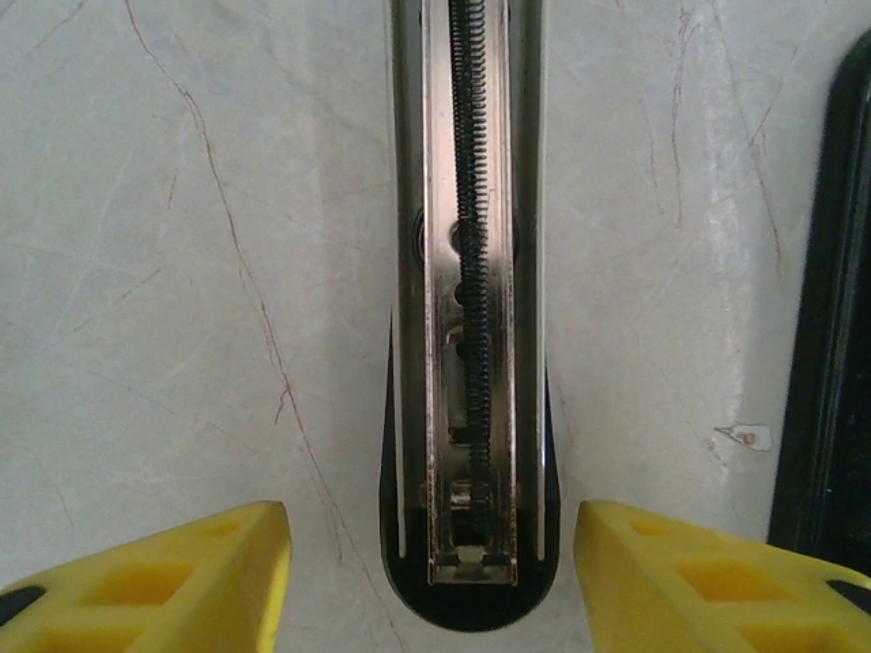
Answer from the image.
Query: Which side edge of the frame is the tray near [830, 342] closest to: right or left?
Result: Right.
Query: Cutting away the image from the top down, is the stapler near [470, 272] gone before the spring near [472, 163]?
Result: No.
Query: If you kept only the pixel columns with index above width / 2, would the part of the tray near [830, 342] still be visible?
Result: Yes.
